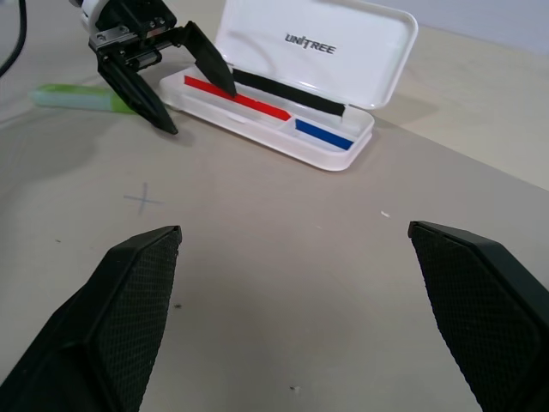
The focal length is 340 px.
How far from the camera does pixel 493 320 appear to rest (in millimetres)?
65

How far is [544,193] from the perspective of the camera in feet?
0.842

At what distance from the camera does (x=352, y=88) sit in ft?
0.931

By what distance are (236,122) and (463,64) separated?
14.19 inches

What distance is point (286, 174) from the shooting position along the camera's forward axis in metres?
0.255

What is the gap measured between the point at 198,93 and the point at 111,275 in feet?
0.951

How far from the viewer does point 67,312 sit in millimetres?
60

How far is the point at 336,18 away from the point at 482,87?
0.767 feet

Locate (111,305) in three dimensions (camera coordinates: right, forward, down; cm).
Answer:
(-2.9, 6.1, 1.8)

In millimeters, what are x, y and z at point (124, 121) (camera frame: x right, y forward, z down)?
(-128, 297, -75)

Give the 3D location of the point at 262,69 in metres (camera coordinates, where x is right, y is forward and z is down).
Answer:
(-0.007, 0.320, -0.130)

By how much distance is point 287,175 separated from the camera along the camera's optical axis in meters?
0.254

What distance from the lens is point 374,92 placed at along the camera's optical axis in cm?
27.6

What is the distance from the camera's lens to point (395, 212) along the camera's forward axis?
227 mm

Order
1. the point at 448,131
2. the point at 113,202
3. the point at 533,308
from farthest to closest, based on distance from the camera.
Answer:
the point at 448,131
the point at 113,202
the point at 533,308

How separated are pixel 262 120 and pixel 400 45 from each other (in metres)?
0.126

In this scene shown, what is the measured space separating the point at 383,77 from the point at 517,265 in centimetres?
23.7

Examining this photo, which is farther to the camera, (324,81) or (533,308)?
(324,81)

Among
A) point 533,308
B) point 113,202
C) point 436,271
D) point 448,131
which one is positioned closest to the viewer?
point 533,308

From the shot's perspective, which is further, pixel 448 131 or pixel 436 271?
pixel 448 131

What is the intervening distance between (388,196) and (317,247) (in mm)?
72

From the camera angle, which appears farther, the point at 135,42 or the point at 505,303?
the point at 135,42

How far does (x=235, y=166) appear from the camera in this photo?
260 mm
